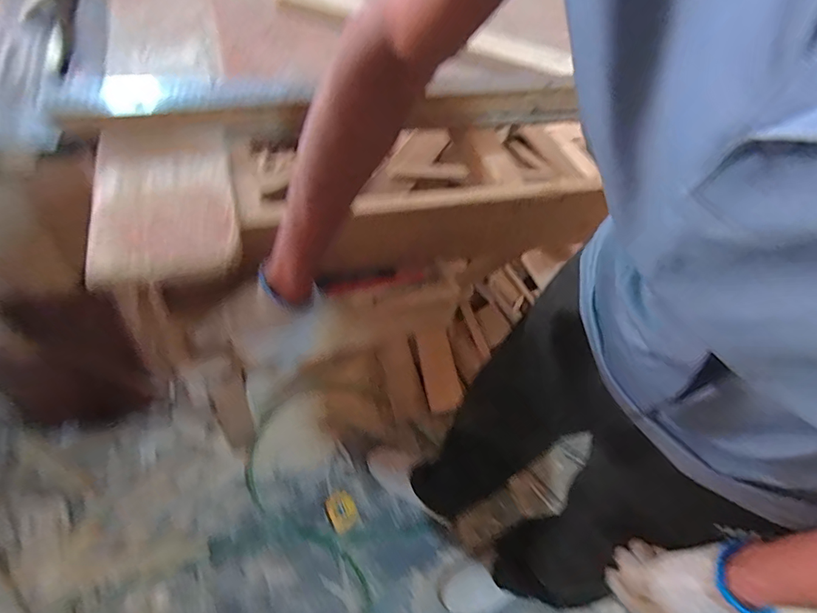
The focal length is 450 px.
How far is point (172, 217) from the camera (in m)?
0.493
